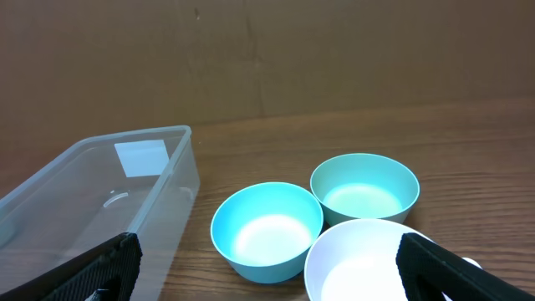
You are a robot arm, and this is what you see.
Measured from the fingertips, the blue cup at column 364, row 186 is 30.9 cm away.
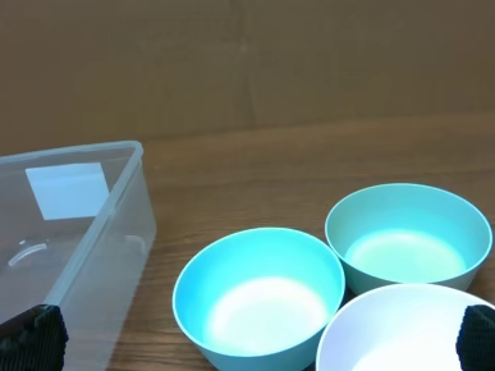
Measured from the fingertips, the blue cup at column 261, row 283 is 25.3 cm away.
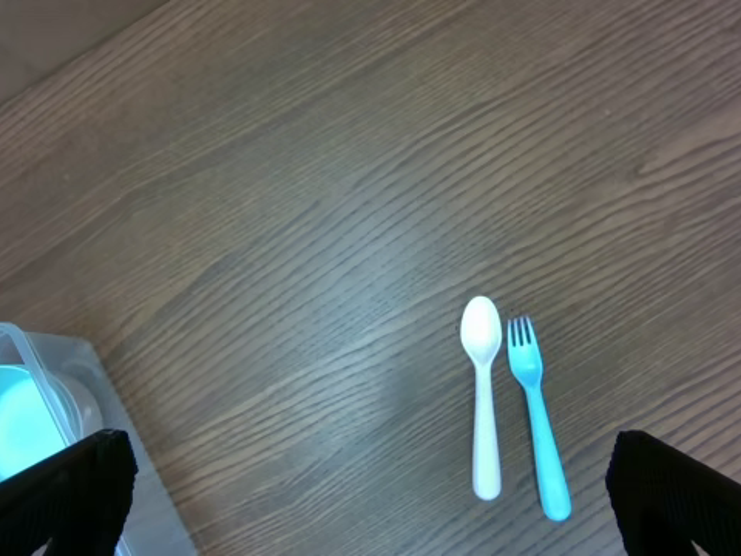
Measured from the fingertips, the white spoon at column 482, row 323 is 32.4 cm away.
